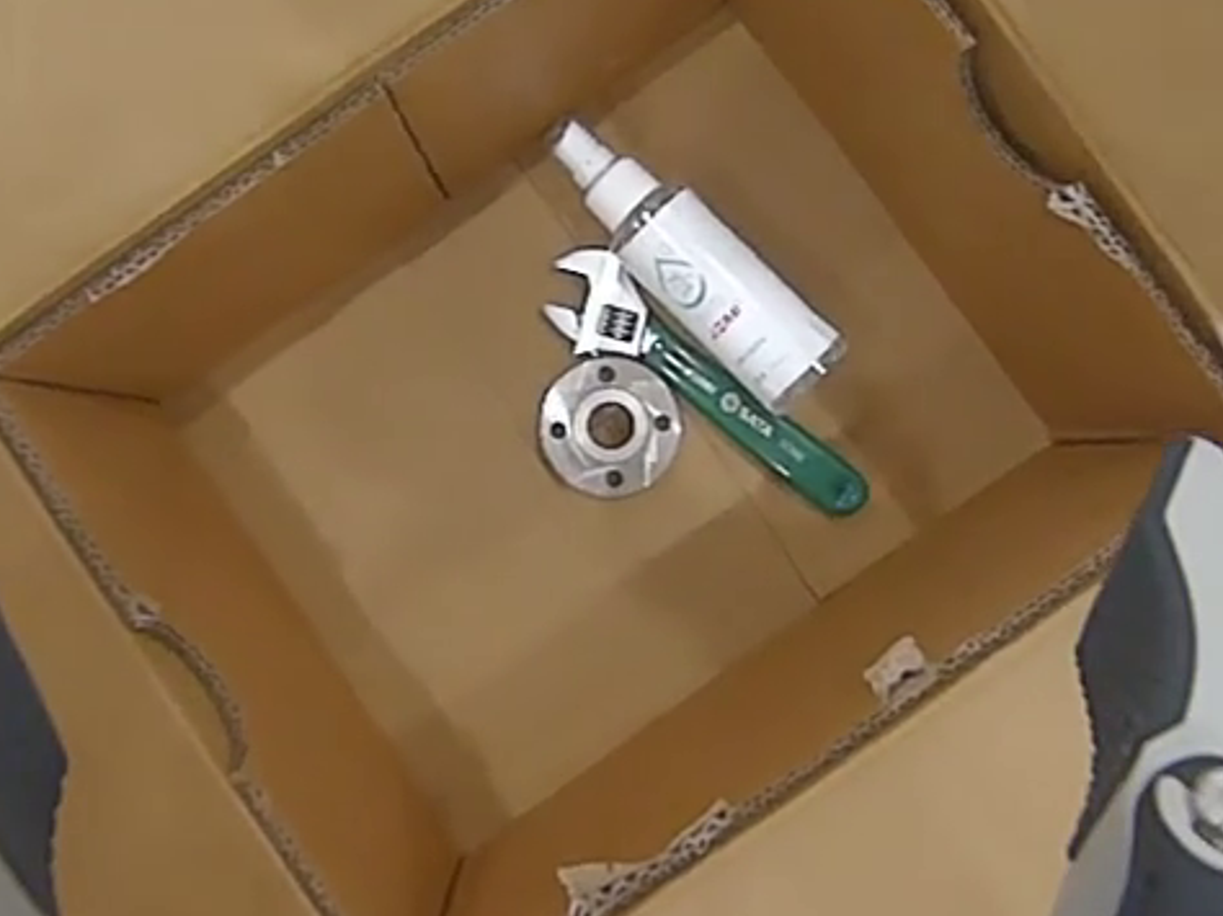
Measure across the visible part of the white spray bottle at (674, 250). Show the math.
Real size ≈ 14.5 cm
Edges: (557, 137), (811, 383)
Size in pixels = √((811 − 557)² + (383 − 137)²) = 354 px
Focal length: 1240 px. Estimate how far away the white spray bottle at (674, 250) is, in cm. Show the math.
Depth = focal length × real size ÷ size in pixels = 1240 × 14.5 ÷ 354 = 50.8 cm
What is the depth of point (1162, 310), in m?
0.367
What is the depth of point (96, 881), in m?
0.277
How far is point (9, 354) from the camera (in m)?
0.368
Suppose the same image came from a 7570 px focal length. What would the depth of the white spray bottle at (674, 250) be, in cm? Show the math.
Depth = focal length × real size ÷ size in pixels = 7570 × 14.5 ÷ 354 = 310.1 cm
